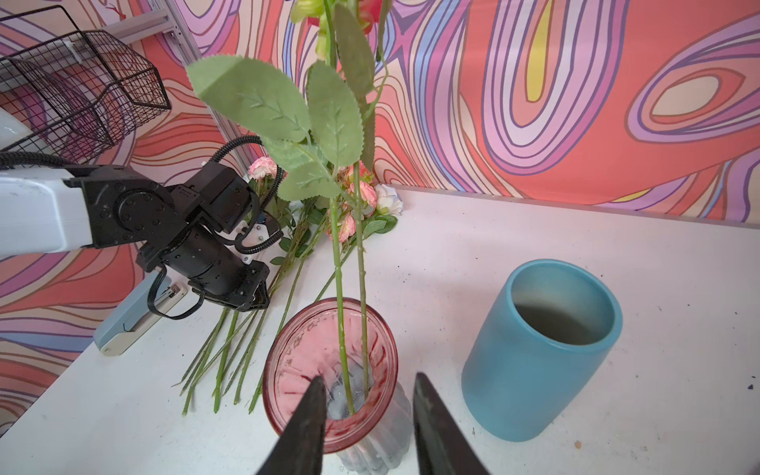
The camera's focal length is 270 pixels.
State the lateral offset of the blue cup at 558,353 with respect to the gripper tips.
[A] 4.9 inches right
[B] 4.9 inches left
[A]

Please estimate how far the blue cup at 558,353 lies ahead of the gripper tips along its pointing axis.
[A] 0.6 inches
[B] 1.2 inches
[C] 2.4 inches
[C]

